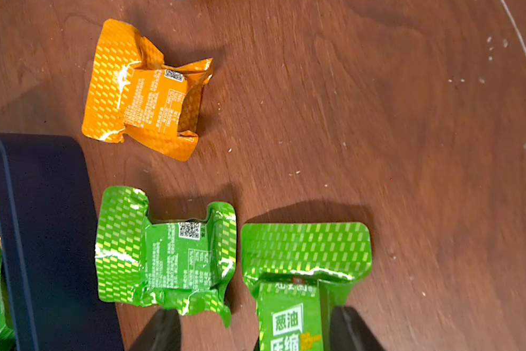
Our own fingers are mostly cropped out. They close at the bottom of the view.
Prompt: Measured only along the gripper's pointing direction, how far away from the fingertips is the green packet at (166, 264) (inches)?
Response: 3.0 inches.

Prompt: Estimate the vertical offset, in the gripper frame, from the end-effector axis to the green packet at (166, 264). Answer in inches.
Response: Down 2.2 inches.

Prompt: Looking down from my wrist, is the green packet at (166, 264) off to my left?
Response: Yes.

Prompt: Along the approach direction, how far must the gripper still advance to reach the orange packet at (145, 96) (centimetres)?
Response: 12.6 centimetres.

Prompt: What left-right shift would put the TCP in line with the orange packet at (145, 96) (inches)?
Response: Left 2.7 inches.

